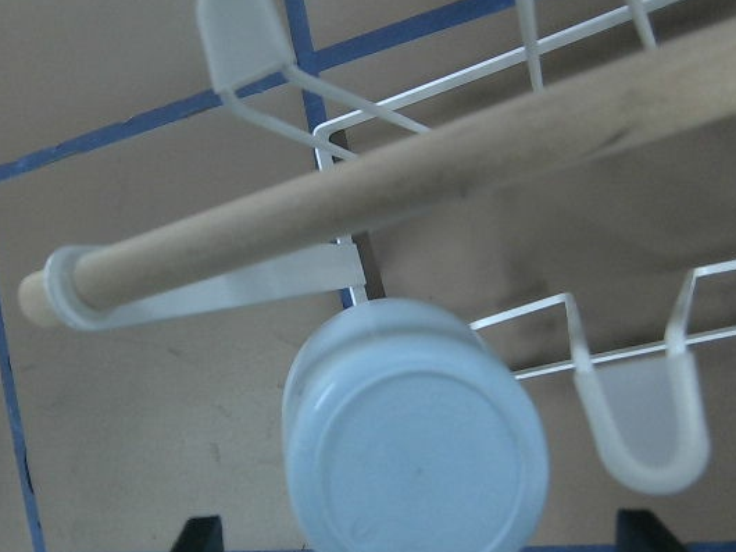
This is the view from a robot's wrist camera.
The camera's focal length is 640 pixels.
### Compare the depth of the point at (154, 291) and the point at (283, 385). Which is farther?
The point at (283, 385).

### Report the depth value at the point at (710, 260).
9.8 inches.

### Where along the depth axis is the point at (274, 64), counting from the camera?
5.7 inches.

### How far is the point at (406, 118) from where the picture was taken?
11.5 inches.

